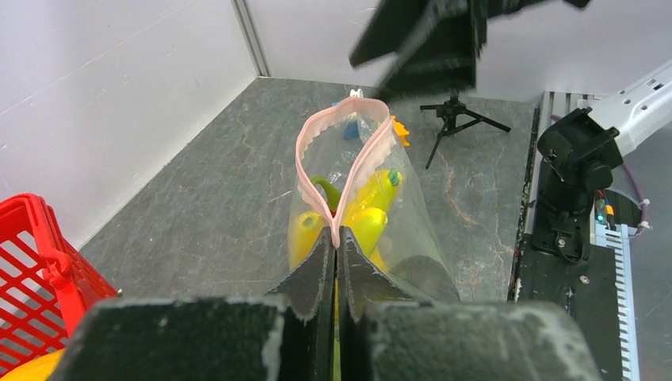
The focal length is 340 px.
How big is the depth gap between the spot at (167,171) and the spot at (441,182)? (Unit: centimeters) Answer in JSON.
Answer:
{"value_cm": 14.1}
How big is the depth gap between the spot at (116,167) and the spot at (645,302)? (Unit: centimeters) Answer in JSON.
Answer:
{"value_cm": 26.7}
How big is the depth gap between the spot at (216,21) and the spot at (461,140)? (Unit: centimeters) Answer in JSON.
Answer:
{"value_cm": 16.6}
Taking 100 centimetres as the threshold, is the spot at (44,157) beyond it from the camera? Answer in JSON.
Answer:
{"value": false}
